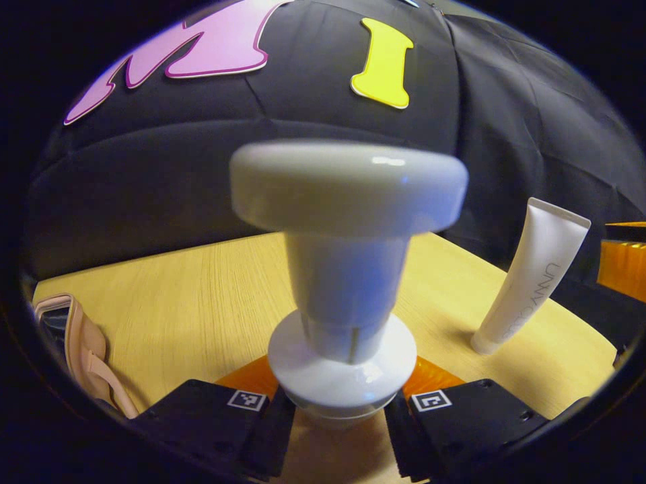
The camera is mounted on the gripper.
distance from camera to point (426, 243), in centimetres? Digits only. 40.1
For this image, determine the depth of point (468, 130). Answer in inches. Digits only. 17.1
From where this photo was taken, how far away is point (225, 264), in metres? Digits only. 0.315
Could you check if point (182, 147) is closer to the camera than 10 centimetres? nope
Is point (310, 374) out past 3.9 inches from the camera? nope
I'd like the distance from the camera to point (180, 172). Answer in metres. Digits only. 0.257
